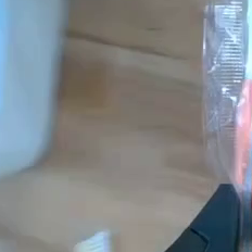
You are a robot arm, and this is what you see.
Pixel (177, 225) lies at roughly 7.5 in from the camera.
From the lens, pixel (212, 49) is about 7.2 in away.
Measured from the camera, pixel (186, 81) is 7.5 in away.
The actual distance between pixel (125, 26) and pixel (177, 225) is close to 4.5 in.
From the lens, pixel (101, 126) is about 8.3 in away.
